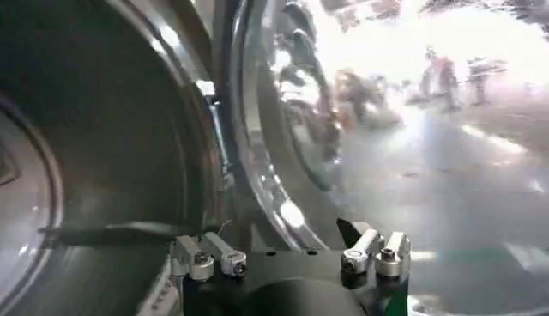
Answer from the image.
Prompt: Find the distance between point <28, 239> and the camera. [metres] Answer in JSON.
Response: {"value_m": 0.729}

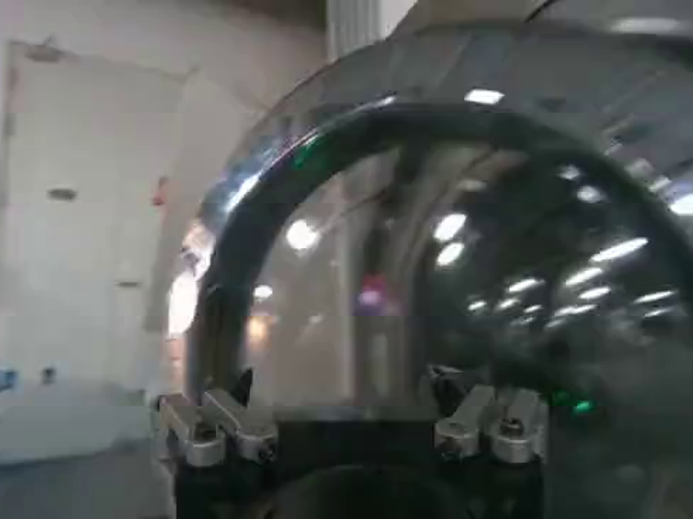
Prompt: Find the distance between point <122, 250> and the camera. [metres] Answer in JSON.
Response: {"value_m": 3.168}

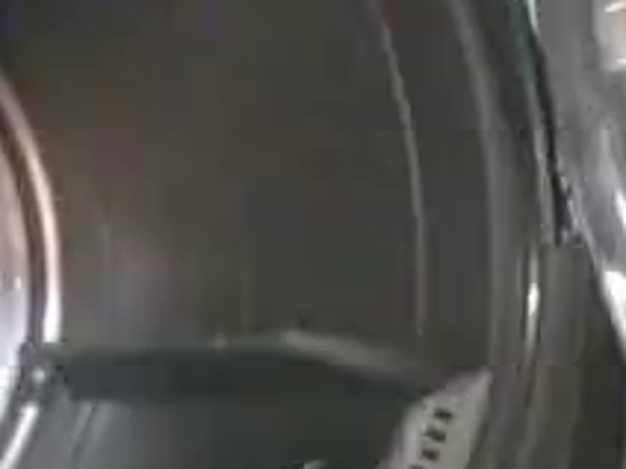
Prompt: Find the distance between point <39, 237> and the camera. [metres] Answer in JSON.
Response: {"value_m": 0.980}

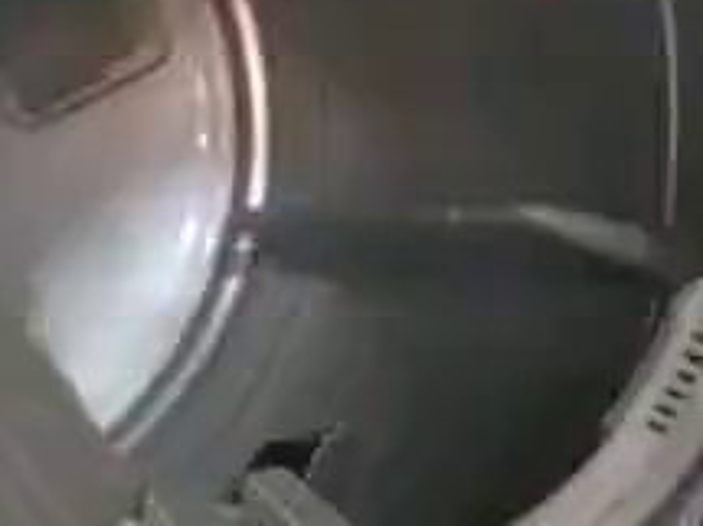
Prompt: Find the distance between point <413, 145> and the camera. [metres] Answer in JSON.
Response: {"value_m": 0.866}

